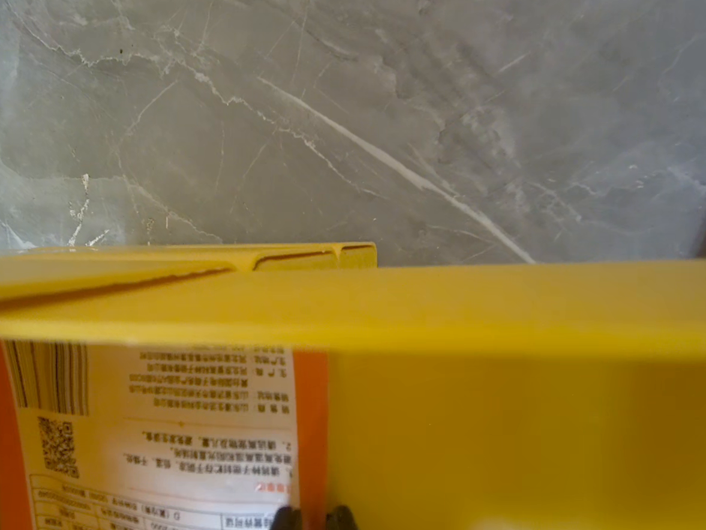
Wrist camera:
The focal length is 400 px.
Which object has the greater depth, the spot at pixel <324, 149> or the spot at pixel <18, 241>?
spot at pixel <18, 241>

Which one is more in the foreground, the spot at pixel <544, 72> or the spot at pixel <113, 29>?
spot at pixel <544, 72>

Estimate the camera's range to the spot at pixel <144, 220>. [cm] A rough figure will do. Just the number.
29

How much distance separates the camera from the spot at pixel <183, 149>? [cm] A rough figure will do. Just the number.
27

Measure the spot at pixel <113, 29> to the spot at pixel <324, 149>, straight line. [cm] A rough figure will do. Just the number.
18

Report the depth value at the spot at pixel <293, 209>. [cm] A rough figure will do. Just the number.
26

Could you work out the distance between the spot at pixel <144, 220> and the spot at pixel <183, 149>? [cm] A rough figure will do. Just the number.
6

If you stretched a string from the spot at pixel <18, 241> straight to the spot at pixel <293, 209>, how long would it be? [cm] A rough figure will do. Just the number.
27

